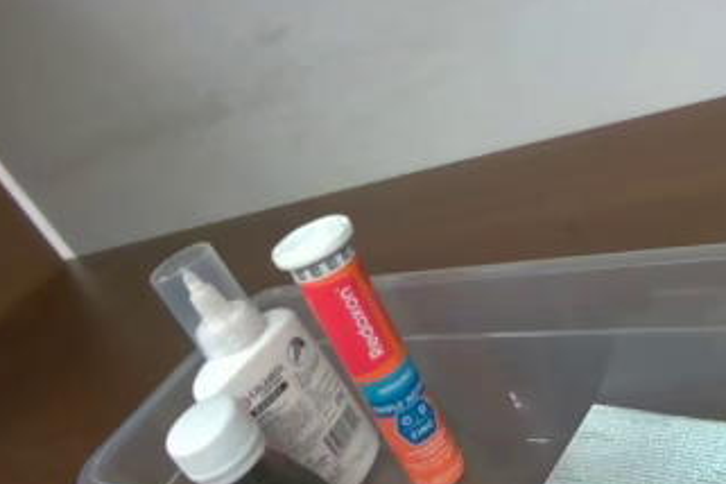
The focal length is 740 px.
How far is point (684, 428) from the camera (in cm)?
27.8
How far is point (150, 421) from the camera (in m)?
0.325
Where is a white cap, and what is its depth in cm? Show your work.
Position in the image: (213, 442)
Edges: (185, 472), (245, 413)
Apparent span = √((245 - 185)² + (472 - 413)²) = 84 px
True span ≈ 2.8 cm
Depth = focal length × true span / apparent span = 740 × 2.8 / 84 = 24.7 cm
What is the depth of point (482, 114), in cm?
68.3
